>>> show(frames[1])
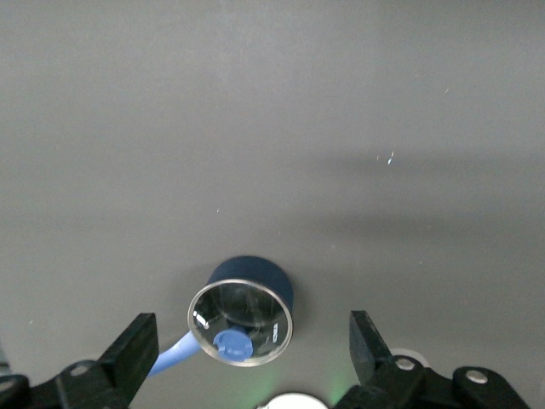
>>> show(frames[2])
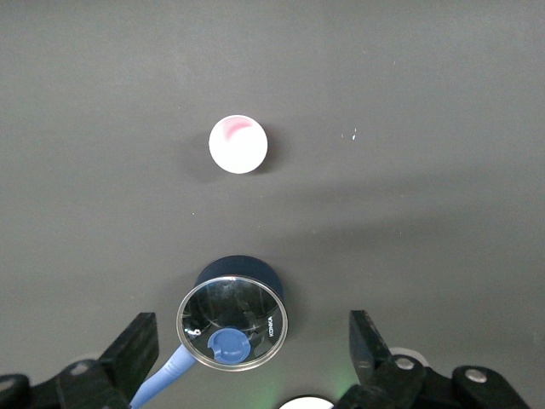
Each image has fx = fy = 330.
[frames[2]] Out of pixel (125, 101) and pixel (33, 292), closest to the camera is pixel (125, 101).
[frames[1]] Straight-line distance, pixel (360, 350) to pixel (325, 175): 394 millimetres.
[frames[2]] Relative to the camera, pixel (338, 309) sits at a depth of 600 millimetres.
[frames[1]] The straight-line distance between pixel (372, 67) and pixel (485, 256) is 351 millimetres.
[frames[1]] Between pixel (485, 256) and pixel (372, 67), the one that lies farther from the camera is pixel (485, 256).
